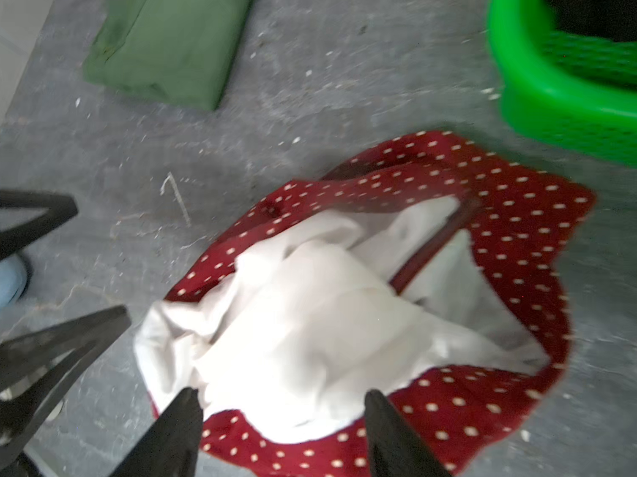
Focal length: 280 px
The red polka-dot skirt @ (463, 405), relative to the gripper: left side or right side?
right
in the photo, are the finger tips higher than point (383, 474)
yes
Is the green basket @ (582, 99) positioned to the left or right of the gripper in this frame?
right
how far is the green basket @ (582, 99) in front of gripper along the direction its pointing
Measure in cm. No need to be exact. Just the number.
9
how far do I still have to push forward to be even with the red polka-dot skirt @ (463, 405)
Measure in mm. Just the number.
26
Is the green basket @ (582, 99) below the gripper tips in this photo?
no
